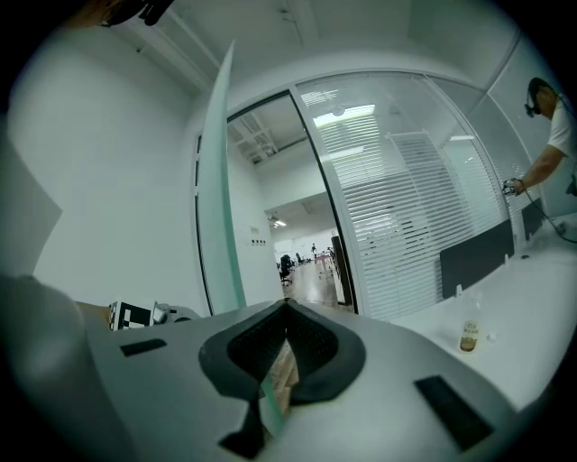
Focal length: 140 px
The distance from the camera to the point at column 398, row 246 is 0.534 m.
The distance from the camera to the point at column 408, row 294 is 0.493 m.
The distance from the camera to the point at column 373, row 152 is 0.587 m.
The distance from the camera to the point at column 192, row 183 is 0.909 m.
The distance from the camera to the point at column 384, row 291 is 0.532 m.
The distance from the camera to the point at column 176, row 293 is 0.809 m.
